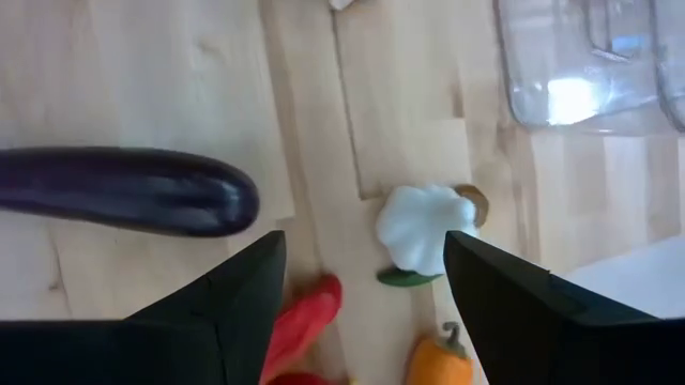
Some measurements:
The remaining forward travel before the fingers are even with the small red pepper at (301,324) is 6.4 cm.
To center on the garlic at (424,212), the arm must translate right.
The forward offset of the garlic at (424,212) from the gripper's fingertips along the gripper's axis is 9.2 cm.
The sideways and vertical offset from the gripper's axis to the small red pepper at (301,324) is 3.4 cm to the left and 8.6 cm down.
